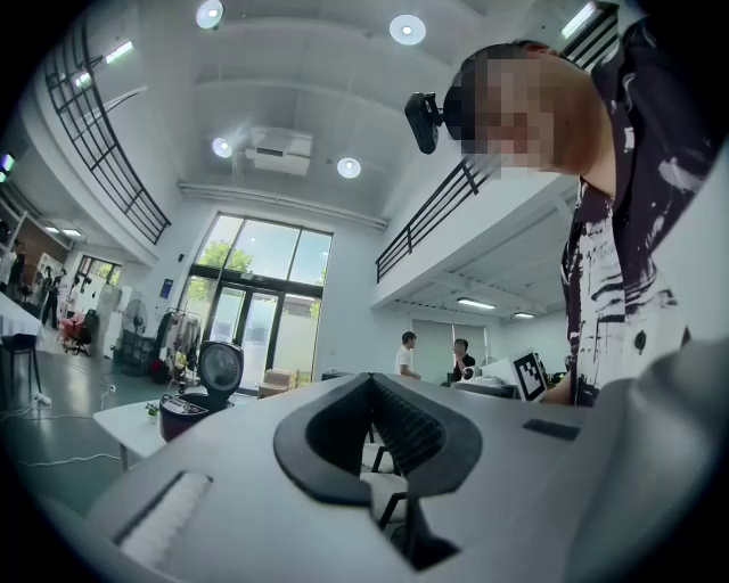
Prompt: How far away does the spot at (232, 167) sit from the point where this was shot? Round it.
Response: about 128in

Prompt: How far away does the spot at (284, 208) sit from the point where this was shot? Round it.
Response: about 166in

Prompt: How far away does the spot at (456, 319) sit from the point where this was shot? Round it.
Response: about 193in

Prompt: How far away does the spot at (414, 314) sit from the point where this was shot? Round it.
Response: about 176in

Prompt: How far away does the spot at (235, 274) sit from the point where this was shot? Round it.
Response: about 140in

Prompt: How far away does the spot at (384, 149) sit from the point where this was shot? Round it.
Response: about 138in

